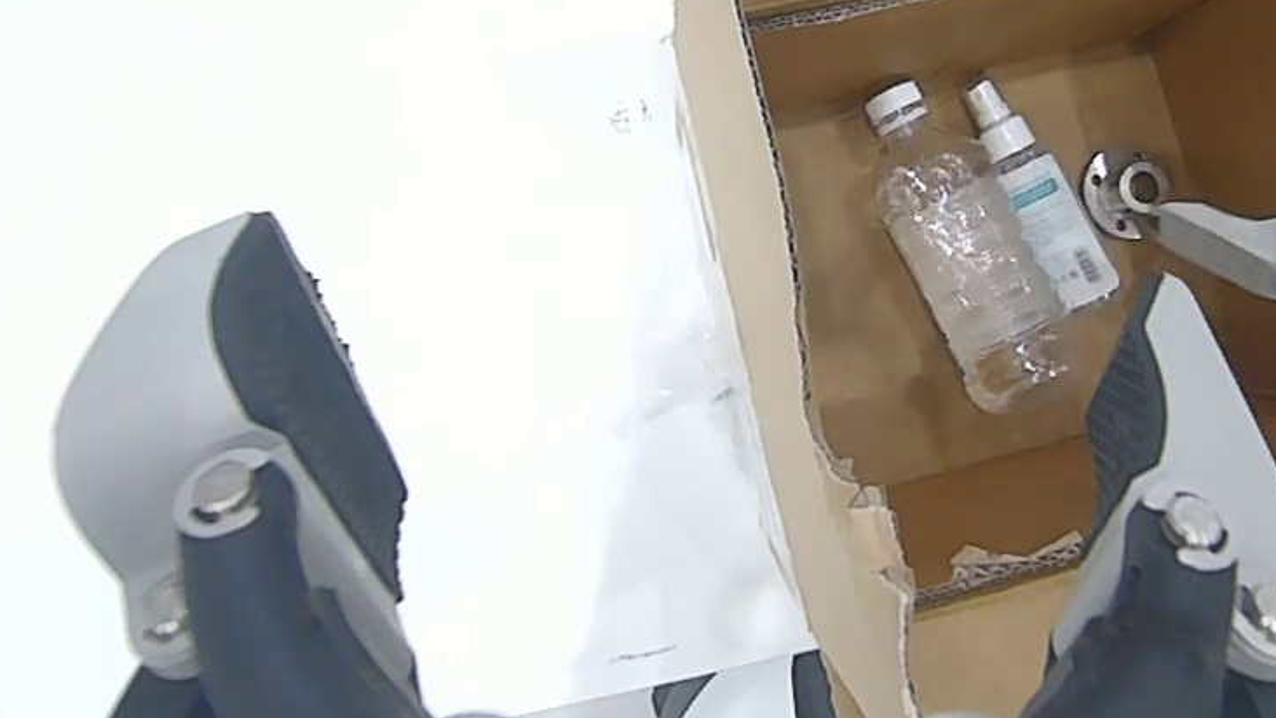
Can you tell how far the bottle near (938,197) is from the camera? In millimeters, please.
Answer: 447 mm from the camera.
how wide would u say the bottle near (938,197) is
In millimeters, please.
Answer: About 62 mm across.
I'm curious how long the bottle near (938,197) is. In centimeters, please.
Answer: Around 18.2 cm, longest side.
